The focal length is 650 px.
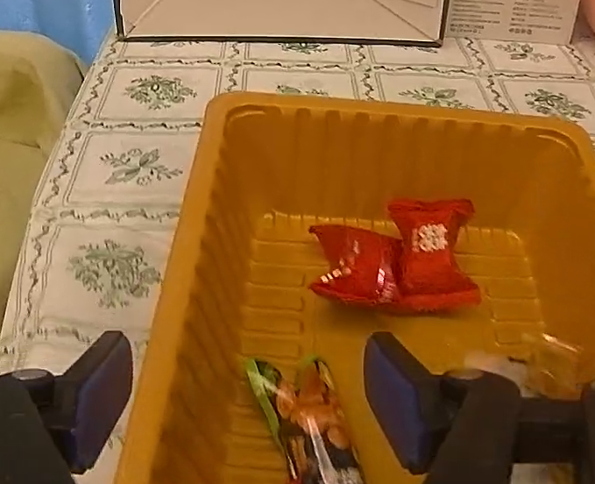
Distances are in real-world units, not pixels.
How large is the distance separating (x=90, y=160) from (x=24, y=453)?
0.346m

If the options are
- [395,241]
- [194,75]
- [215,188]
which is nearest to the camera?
[215,188]

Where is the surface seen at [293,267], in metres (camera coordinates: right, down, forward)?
(-0.002, 0.014, 0.349)

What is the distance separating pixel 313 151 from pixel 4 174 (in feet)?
2.316

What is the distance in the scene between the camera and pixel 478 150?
1.149 ft

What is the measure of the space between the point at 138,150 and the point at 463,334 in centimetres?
23.0

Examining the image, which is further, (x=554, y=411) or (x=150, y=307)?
(x=150, y=307)

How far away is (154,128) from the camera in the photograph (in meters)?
0.424

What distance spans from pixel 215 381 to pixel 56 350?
8.6 cm

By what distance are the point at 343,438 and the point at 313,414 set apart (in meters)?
0.016

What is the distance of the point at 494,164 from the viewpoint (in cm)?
35.4

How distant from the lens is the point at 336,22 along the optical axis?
1.670 feet

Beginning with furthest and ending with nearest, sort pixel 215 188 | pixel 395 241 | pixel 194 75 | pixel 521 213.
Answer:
pixel 194 75
pixel 521 213
pixel 395 241
pixel 215 188

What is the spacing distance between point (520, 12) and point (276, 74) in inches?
9.09

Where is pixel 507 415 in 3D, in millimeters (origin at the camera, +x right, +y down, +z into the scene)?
(31, 26, 91)

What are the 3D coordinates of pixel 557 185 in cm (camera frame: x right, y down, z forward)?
(14.6, -2.9, 34.5)

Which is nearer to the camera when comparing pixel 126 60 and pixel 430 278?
pixel 430 278

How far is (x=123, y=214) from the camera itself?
366 mm

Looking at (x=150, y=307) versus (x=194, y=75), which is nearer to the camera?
(x=150, y=307)

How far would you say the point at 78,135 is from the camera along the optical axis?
1.362 ft

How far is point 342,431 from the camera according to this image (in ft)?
0.838

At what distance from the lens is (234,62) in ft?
1.612

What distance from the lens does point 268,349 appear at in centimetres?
31.2
